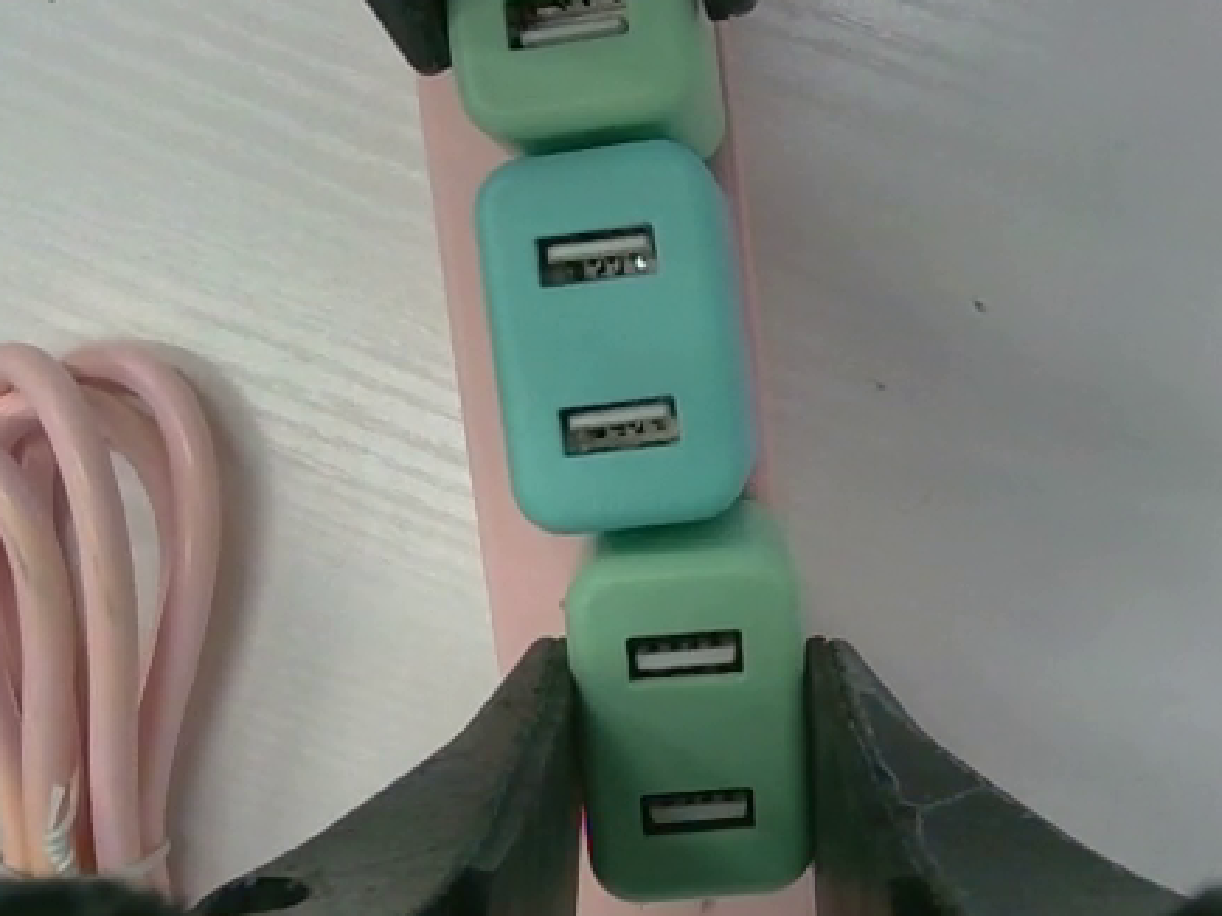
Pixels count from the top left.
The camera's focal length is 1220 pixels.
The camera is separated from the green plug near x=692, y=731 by 5 inches.
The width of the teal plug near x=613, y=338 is 1 inch.
